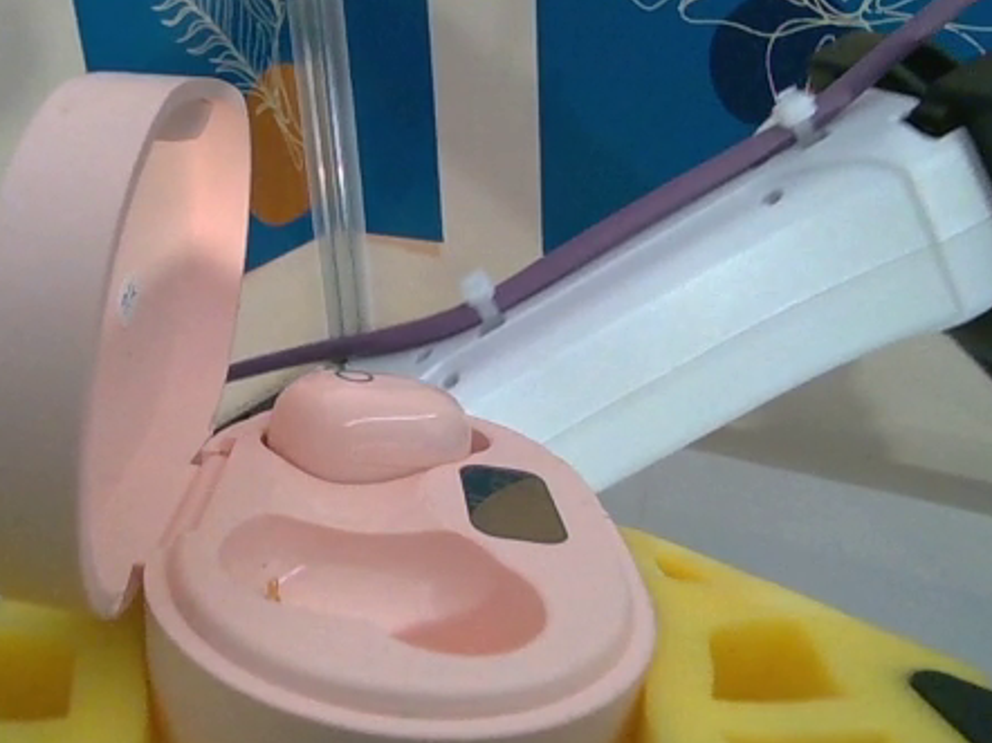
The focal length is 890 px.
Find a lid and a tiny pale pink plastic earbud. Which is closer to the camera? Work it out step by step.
Lid: at (102, 297), depth ≈ 5.1 cm
Tiny pale pink plastic earbud: at (342, 425), depth ≈ 8.4 cm
Compare the depths: 5.1 < 8.4
Closer: lid
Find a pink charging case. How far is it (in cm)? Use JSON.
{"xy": [396, 604], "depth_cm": 6.6}
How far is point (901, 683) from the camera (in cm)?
6.1
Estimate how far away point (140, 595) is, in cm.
6.9
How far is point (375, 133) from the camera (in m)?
0.92
